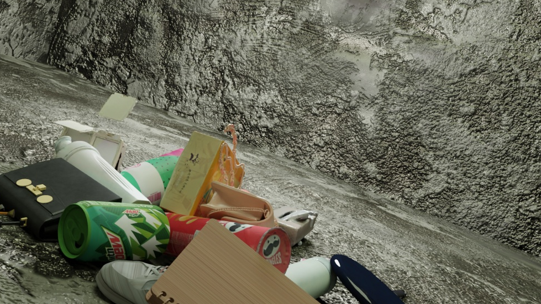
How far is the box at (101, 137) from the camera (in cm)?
107.3
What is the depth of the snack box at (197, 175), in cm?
92.3
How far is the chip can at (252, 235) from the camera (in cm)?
73.8
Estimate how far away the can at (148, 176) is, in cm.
99.3
